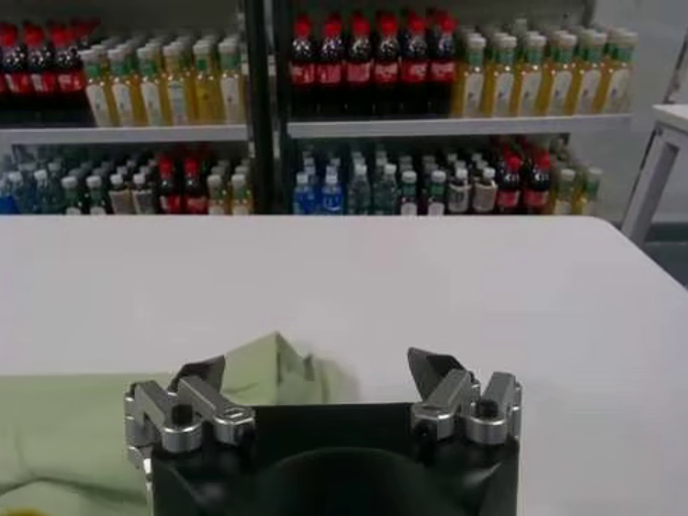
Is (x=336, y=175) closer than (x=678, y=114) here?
No

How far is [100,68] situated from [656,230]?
2212 millimetres

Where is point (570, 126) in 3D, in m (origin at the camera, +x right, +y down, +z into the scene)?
(0.575, -0.333, 1.231)

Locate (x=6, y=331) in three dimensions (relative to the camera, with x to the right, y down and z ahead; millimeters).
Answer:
(-294, 64, 379)

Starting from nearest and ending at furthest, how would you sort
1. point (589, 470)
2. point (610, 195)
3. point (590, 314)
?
point (589, 470), point (590, 314), point (610, 195)

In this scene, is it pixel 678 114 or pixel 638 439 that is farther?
pixel 678 114

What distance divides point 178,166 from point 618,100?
3.899 feet

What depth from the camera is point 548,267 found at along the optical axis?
0.487m

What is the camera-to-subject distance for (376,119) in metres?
1.211

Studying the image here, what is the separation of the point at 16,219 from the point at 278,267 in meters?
0.366

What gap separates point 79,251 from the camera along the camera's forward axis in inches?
19.52

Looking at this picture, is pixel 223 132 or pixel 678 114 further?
pixel 223 132

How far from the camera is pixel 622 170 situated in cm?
130.4

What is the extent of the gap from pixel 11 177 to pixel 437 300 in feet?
4.434

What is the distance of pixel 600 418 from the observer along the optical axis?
323 mm

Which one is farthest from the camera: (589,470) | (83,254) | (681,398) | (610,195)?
(610,195)

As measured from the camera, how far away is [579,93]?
1.217 meters

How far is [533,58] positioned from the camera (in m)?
1.179

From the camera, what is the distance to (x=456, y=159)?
140.5 cm

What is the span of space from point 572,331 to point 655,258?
1.963 m

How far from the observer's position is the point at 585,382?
0.352 meters

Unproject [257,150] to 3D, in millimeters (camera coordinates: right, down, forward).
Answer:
(-219, -267, 1152)

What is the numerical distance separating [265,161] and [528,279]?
86.5 cm
